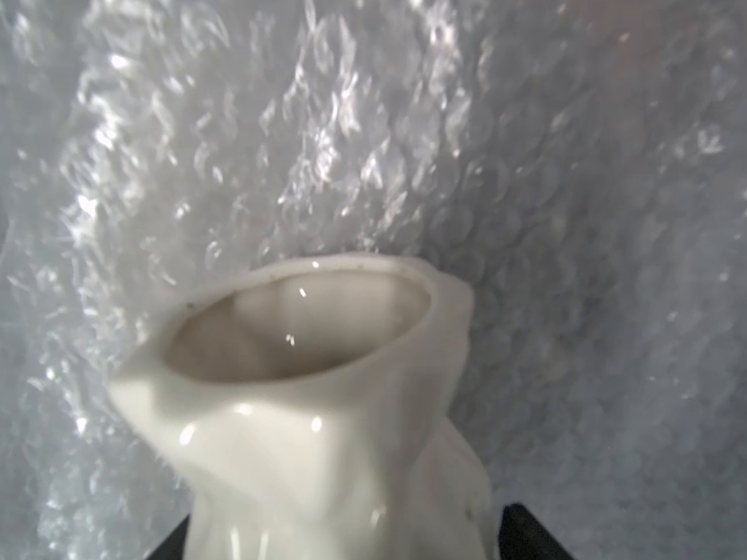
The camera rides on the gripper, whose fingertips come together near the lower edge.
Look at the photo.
[INFO] range to the bubble wrap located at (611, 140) from gripper tips: 10 cm
